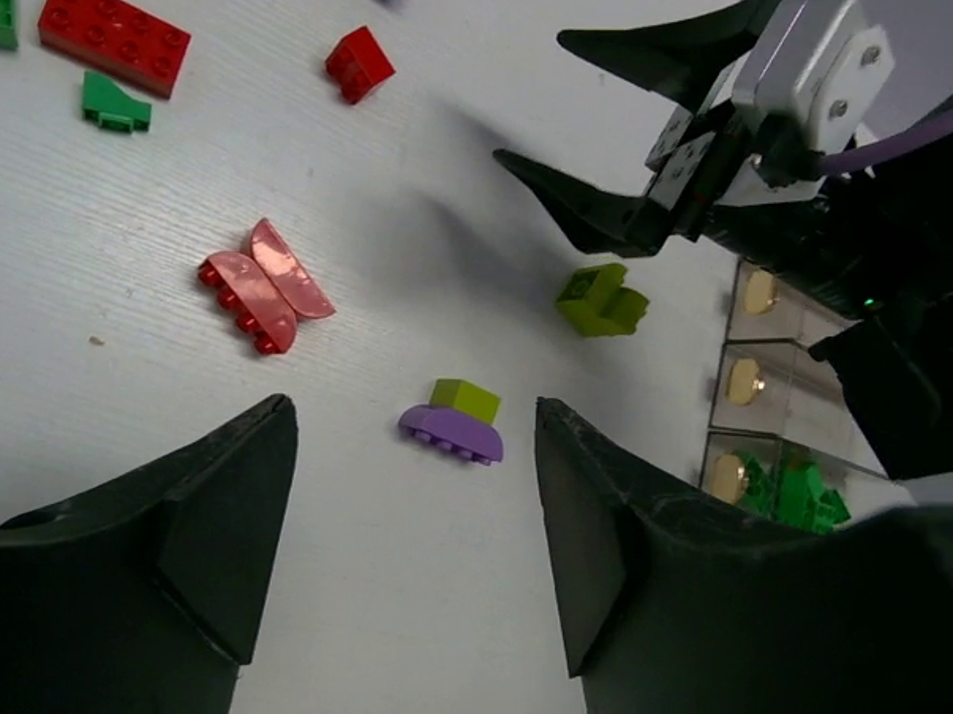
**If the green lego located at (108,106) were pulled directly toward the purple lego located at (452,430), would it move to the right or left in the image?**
Right

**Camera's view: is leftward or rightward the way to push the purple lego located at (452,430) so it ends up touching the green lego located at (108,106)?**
Leftward

